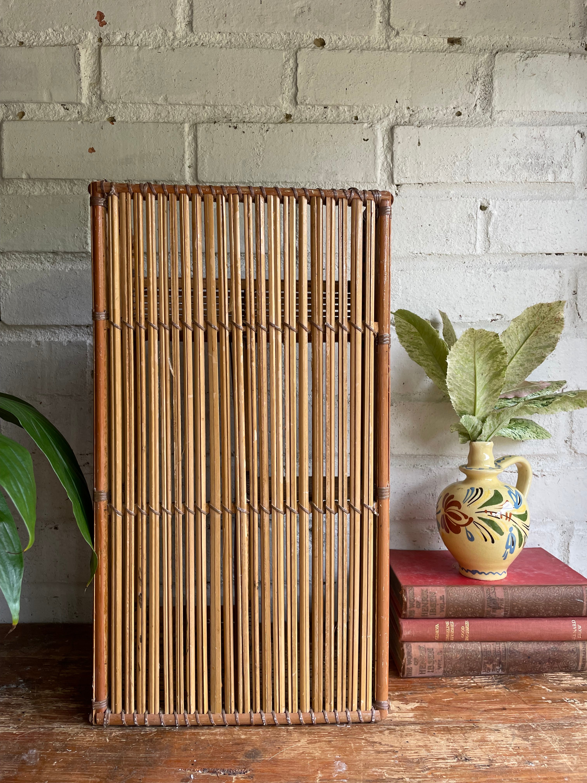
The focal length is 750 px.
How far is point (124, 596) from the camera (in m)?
0.73
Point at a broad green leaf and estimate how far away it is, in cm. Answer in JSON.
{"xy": [476, 372], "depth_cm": 81.4}
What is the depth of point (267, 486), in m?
0.73
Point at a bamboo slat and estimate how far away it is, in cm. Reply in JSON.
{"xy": [239, 452], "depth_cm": 72.6}
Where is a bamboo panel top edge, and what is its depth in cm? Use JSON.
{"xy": [240, 191], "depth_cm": 71.5}
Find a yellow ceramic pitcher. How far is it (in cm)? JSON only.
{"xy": [484, 514], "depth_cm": 80.4}
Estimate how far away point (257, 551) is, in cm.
73.2
